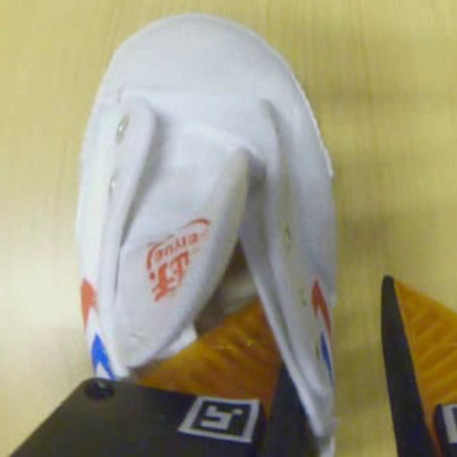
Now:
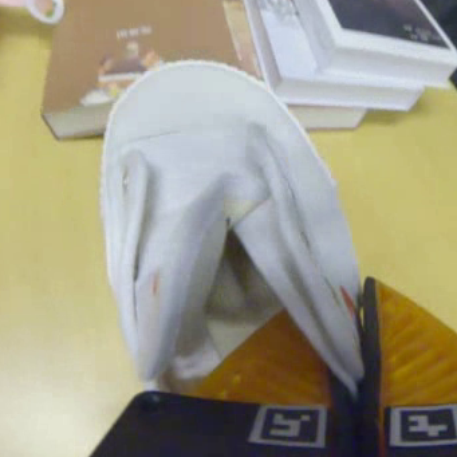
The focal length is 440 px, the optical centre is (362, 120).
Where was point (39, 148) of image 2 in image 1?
out of view
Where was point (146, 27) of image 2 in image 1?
out of view
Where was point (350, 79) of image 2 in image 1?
out of view
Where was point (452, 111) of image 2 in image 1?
out of view
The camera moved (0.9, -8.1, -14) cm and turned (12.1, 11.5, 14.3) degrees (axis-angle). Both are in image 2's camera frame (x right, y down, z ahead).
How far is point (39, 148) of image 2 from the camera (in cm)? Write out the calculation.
In image 1: out of view, so can't triangulate
Estimated depth: about 29.6 cm
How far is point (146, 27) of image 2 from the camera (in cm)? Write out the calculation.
In image 1: out of view, so can't triangulate
Estimated depth: about 36.4 cm
